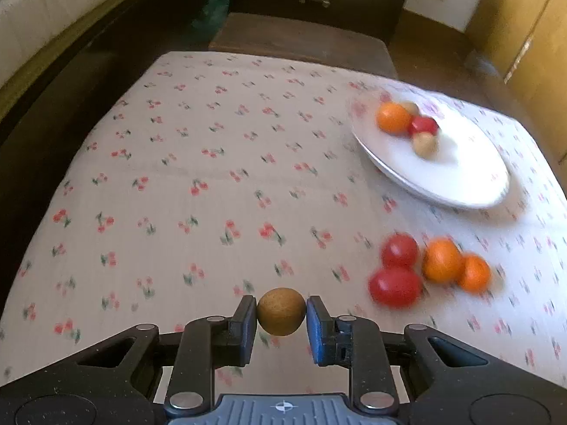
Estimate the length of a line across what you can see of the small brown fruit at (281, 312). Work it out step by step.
Physical size ≈ 2.3 cm
Endpoints: (281, 287), (281, 336)
Size in the image = 336 - 287 = 49 px
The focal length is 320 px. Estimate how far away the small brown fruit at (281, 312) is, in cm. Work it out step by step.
Depth = focal length × physical size / size in the image = 320 × 2.3 / 49 = 15.0 cm
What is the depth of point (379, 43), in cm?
48.0
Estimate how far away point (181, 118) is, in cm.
29.1
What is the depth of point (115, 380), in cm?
6.2
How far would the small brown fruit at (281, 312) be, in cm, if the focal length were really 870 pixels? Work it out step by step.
Depth = focal length × physical size / size in the image = 870 × 2.3 / 49 = 40.8 cm
